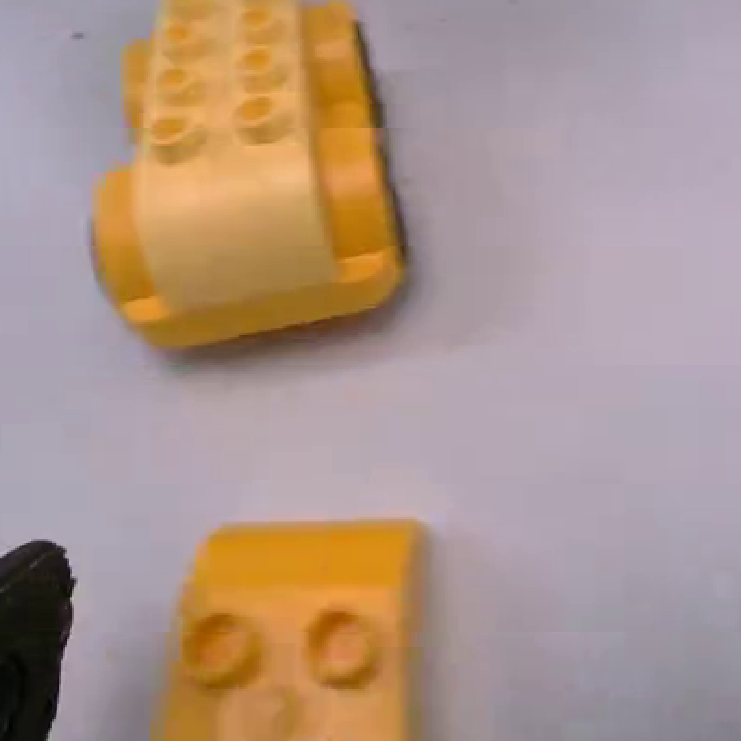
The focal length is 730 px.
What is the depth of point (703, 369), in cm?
13.9
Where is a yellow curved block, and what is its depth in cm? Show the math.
Position in the image: (245, 223)
Endpoints: (102, 181), (375, 128)
Size in pixels = √((375 - 102)² + (181 - 128)²) = 278 px
True size ≈ 5.4 cm
Depth = focal length · true size / size in pixels = 730 · 5.4 / 278 = 14.2 cm
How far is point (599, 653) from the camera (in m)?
0.111
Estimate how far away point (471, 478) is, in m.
0.131
